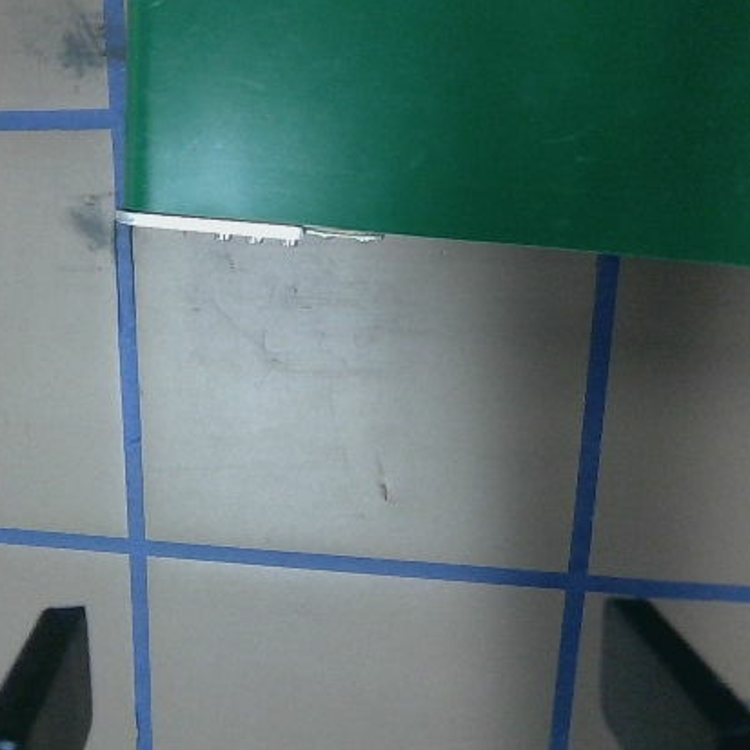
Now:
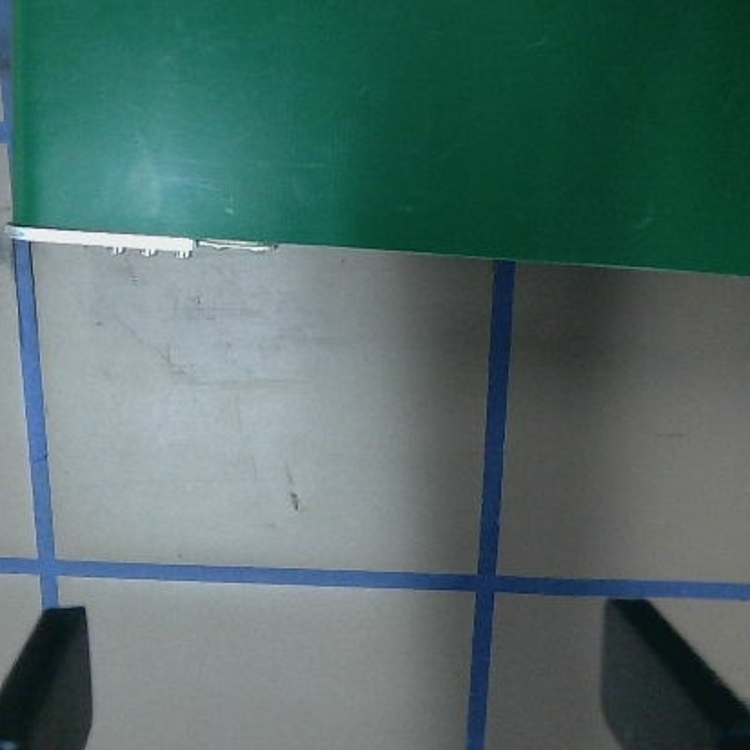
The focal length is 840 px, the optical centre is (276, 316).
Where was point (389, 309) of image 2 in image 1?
[487, 302]
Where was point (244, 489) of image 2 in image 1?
[333, 477]
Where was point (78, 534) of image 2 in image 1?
[169, 516]
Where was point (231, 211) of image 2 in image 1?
[332, 201]
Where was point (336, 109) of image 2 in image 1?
[450, 100]
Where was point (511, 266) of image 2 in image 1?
[613, 260]
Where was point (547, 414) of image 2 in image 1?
[647, 413]
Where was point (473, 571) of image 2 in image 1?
[563, 569]
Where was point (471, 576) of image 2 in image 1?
[561, 574]
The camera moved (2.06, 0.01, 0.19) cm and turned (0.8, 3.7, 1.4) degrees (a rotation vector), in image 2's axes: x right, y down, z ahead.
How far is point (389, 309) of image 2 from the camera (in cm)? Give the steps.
In image 1: (487, 302)
Lens distortion: small
With the camera's turn undone = (487, 302) rotated by (-0.8, -3.7, -1.4) degrees = (430, 309)
Parallax in x = 430 - 389 = 41 px
Pixels from centre = 430 - 276 = 154 px
Depth = (focal length * move right - pixels from centre * move ahead) / parallax = (840 * 2.06 - 154 * 0.19) / 41 = (1730.4 - 29.26) / 41 = 1701.14 / 41 = 41.5 cm
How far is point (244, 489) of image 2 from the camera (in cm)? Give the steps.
In image 1: (333, 477)
Lens distortion: small
With the camera's turn undone = (333, 477) rotated by (-0.8, -3.7, -1.4) degrees = (283, 488)
Parallax in x = 283 - 244 = 39 px
Pixels from centre = 283 - 276 = 7 px
Depth = (focal length * move right - pixels from centre * move ahead) / parallax = (840 * 2.06 - 7 * 0.19) / 39 = (1730.4 - 1.33) / 39 = 1729.07 / 39 = 44.3 cm
